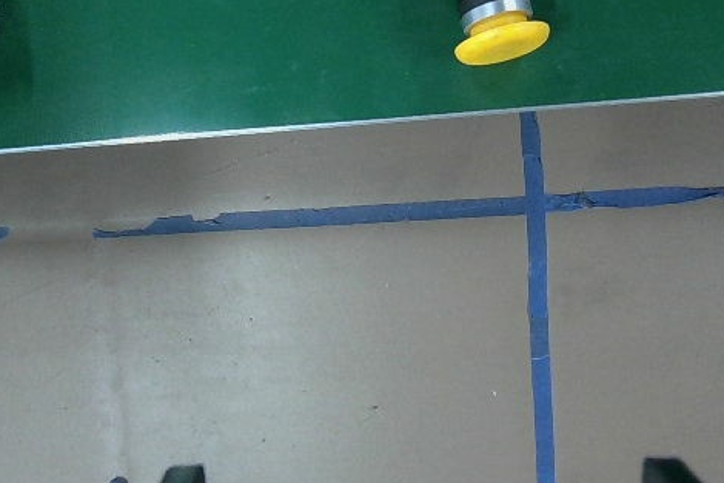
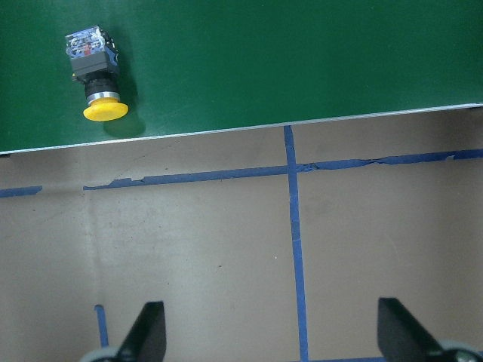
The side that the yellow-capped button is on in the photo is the left.
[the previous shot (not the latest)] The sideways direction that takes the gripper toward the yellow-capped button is right.
